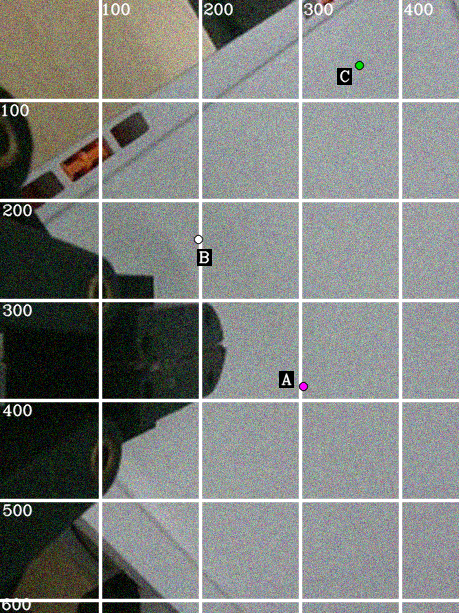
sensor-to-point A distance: 138 millimeters
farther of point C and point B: point C
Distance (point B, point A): 54 millimeters
